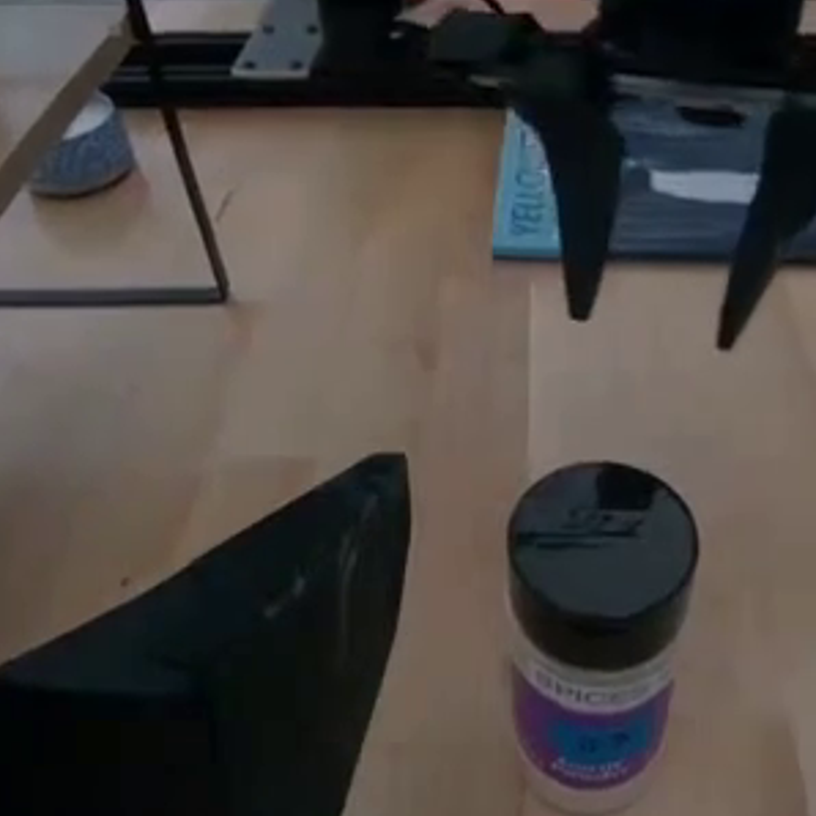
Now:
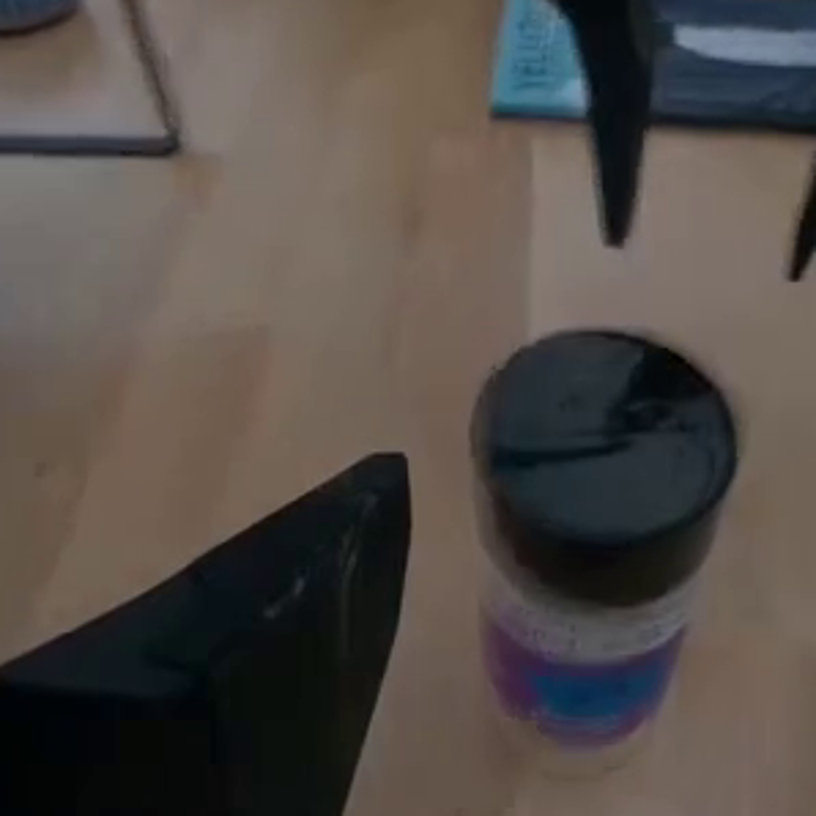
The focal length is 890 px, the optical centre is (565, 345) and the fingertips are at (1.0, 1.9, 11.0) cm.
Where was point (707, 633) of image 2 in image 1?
[689, 703]
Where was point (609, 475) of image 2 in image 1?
[607, 555]
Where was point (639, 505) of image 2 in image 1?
[632, 581]
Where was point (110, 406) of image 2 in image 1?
[178, 525]
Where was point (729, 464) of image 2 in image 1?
[694, 555]
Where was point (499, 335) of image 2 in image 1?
[505, 460]
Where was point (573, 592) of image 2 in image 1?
[582, 658]
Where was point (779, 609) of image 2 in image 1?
[747, 684]
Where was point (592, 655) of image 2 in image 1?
[599, 707]
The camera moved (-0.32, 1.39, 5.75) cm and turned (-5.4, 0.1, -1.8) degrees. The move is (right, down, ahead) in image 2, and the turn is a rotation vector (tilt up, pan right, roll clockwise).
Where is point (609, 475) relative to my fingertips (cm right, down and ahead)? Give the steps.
Match in image 1: (607, 555)
Lens distortion: small
Corrected for the turn = (607, 555) rotated by (5.4, -0.1, 1.8) degrees = (600, 469)
Parallax in x = 600 − 609 = -9 px, too small to triangulate
Depth ≈ 14.1 cm
Right of the camera = (x − centre x) × depth / focal length = (609 − 565) × 14.1 / 890 = 0.7 cm
Down from the camera = (y − centre y) × depth / focal length = (475 − 345) × 14.1 / 890 = 2.1 cm
Offset = (right, down, depth) − fingertips = (0.7, 2.1, 14.1) − (1.0, 1.9, 11.0) = (-0.3, 0.2, 3.1) cm
Between the fingers? no
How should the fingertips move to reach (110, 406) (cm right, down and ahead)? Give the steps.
Match in image 1: (178, 525)
Lens distortion: small
Corrected for the turn = (178, 525) rotated by (5.4, -0.1, 1.8) degrees = (177, 427)
Parallax in x = 177 − 110 = 67 px
Pixels from centre = 177 − 565 = -388 px
Depth = (focal length × move right − pixels from centre × move ahead) / parallax = (890 × (-0.32) − (-388) × 5.75) / 67 = (-284.8 − (-2231)) / 67 = 1946.2 / 67 = 29.0 cm
Right of the camera = (x − centre x) × depth / focal length = (110 − 565) × 29.0 / 890 = -14.8 cm
Down from the camera = (y − centre y) × depth / focal length = (406 − 345) × 29.0 / 890 = 2.0 cm
Offset = (right, down, depth) − fingertips = (-14.8, 2.0, 29.0) − (1.0, 1.9, 11.0) = (-15.8, 0.1, 18.0) cm
Between the fingers? no
